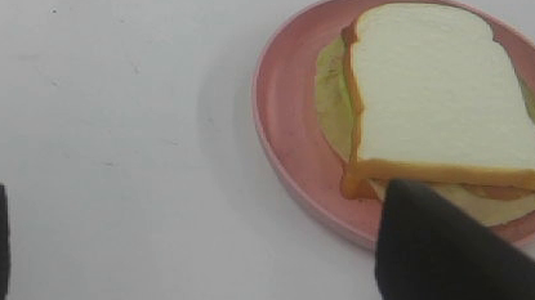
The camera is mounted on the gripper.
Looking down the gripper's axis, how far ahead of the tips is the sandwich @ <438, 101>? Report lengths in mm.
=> Close to 249 mm.
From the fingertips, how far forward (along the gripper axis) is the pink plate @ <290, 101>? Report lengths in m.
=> 0.302 m or so.
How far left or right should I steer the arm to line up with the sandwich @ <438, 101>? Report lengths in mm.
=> Should be 152 mm to the right.
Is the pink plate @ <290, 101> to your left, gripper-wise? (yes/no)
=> No.
